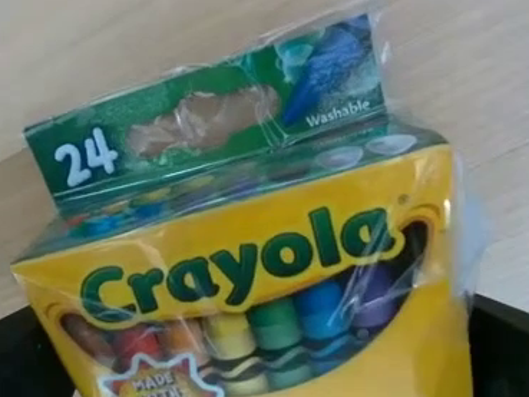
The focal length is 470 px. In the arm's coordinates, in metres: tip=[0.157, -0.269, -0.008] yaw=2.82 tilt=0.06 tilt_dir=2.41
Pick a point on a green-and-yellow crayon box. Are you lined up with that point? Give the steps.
Green-and-yellow crayon box: pixel (248, 324)
Spot straight below the gripper: (251, 307)
Offset right in the picture: about -0.005 m
Offset up in the picture: about 0.014 m (measured in the arm's xy plane; from this camera angle, the point appears below the landing spot)
Picture right, in the arm's axes = (cos(yaw), sin(yaw)) = (cos(2.82), sin(2.82)) = (-0.949, 0.316)
Picture up, in the arm's axes = (-sin(yaw), cos(yaw)) = (-0.316, -0.949)
Move = offset right * picture right + offset up * picture up = -0.005 * (-0.949, 0.316) + 0.014 * (-0.316, -0.949) = (0.000, -0.015) m
New position = tip + move = (0.157, -0.269) + (0.000, -0.015) = (0.157, -0.284) m
Distance to move = sqrt(0.000^2 + (-0.015)^2) = 0.015 m
Lined up (within 0.02 m)? 0.015 < 0.02, so yes
